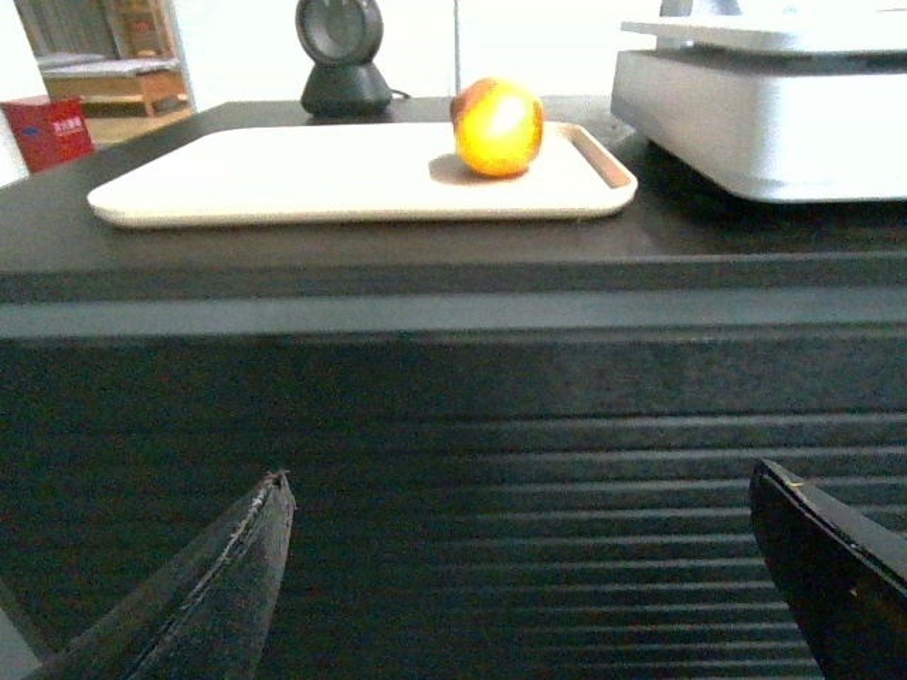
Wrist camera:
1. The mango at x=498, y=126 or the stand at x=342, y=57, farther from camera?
The stand
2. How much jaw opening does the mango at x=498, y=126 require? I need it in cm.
Approximately 5.8 cm
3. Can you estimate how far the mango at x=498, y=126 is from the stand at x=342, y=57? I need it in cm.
Approximately 35.5 cm
